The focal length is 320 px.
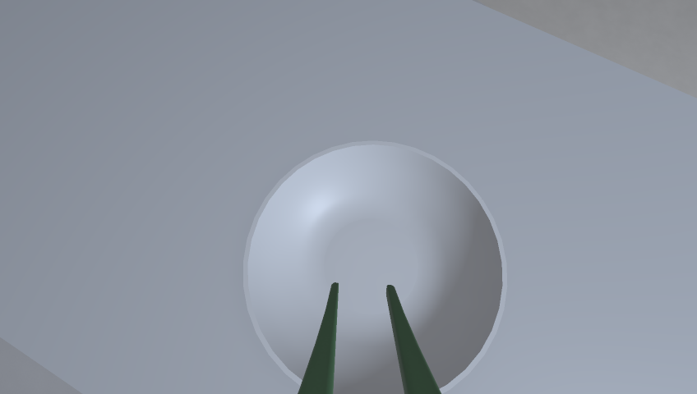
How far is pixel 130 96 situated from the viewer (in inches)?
10.73

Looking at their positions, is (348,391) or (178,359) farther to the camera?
(178,359)

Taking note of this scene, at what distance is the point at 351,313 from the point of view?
227 mm

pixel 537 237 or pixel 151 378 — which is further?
pixel 537 237

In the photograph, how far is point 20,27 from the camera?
0.947ft

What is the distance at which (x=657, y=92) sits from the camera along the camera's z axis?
27.9 cm

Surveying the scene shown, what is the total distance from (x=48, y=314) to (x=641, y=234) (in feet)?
1.456

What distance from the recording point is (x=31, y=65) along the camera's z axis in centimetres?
27.9

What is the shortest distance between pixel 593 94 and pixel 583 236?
12.7 cm

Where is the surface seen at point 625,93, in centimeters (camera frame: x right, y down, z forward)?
(24.0, -9.0, 27.8)

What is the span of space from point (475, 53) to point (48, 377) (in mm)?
412

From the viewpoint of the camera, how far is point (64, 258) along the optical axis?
9.39 inches

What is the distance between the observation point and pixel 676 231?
248 millimetres

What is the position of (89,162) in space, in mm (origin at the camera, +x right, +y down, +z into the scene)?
(-208, -28, 257)

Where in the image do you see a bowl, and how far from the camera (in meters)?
(366, 247), 0.239 meters

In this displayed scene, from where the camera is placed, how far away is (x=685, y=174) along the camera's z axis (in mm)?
260

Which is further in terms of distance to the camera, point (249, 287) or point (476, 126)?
point (476, 126)

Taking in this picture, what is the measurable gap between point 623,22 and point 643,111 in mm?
1153
